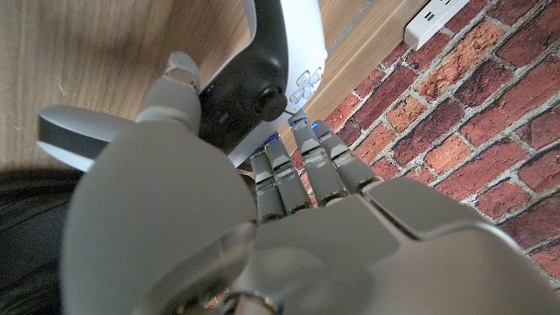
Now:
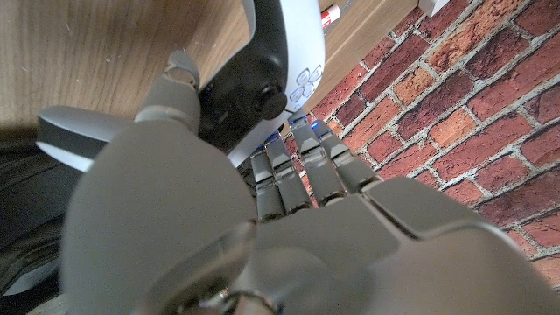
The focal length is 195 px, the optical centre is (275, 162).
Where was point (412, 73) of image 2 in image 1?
[403, 101]
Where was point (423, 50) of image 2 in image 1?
[412, 80]
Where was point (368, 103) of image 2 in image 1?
[363, 130]
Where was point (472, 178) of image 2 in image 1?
[473, 205]
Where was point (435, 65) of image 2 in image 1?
[425, 93]
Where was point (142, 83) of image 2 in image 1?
hidden
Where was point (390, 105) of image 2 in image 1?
[384, 132]
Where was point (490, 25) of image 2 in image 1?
[473, 57]
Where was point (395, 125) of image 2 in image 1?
[391, 151]
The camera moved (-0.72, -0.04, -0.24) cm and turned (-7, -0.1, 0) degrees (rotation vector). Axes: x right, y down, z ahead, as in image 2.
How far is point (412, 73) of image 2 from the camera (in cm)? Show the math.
Match in image 1: (403, 101)
Lens distortion: small, but non-square pixels can throw off triangulation
Depth by eye ≈ 50.9 cm
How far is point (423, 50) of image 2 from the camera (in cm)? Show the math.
Match in image 1: (412, 80)
Lens distortion: small, but non-square pixels can throw off triangulation
Depth by eye ≈ 49.2 cm
